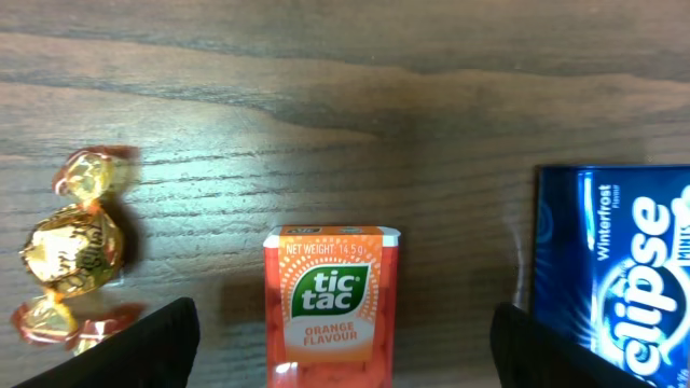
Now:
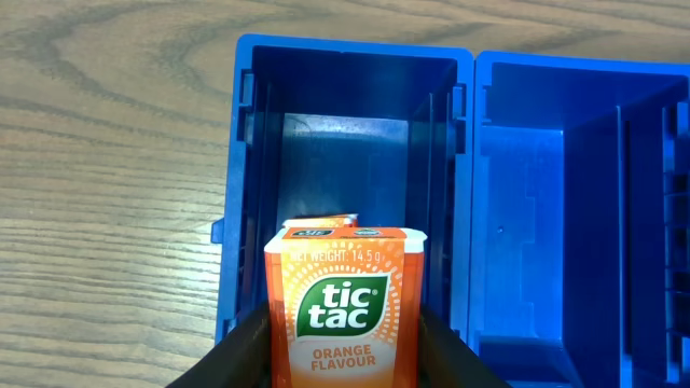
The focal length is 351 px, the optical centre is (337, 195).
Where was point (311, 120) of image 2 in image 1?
out of view
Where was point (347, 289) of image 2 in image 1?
moved
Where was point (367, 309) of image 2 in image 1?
moved
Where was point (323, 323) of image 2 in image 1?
moved
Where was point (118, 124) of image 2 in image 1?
out of view
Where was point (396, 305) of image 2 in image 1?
moved
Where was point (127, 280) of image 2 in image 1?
out of view
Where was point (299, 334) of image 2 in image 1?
moved
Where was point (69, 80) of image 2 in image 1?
out of view
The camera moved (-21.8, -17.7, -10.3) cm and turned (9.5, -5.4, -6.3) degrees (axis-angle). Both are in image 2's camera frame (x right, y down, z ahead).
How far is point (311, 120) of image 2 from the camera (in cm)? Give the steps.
In image 1: out of view, so can't triangulate
Depth by eye ≈ 22.0 cm
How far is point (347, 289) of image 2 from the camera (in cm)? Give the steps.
In image 1: it moved, so can't triangulate
Depth by eye ≈ 7.0 cm
